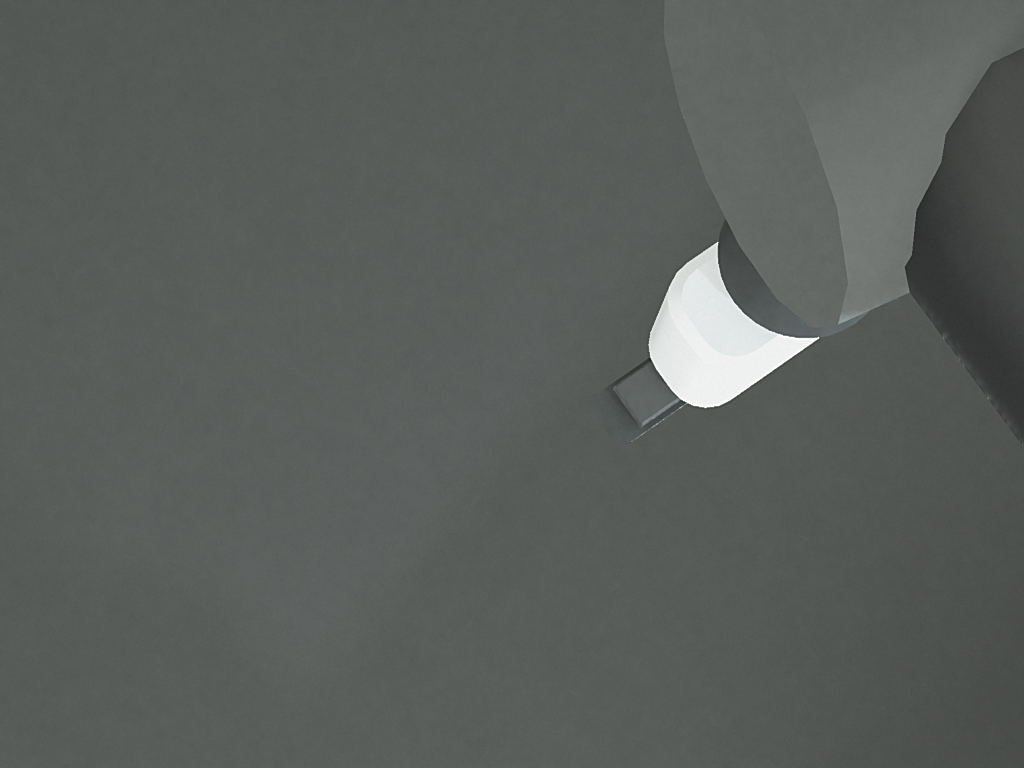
Q1. Is the spot at pixel (814,732) farther from the camera than the spot at pixel (858,267), or is it the other way around? Use a full sentence.
A1. Looking at the spot at pixel (814,732) and the spot at pixel (858,267), the one further back is the spot at pixel (814,732).

Q2. Let me know the depth of the spot at pixel (851,71). I need it in inches. Use a full sentence.
A2. The range from the camera to the spot at pixel (851,71) is 8.2 inches.

Q3. Looking at this photo, is the spot at pixel (787,287) farther from the camera than the spot at pixel (558,341)? Return a boolean.
A3. False

Q4. What's the z-distance of the spot at pixel (948,197) from the camera, in inches? Use a full sentence.
A4. From the viewpoint of this photo, the spot at pixel (948,197) is 8.3 inches away.

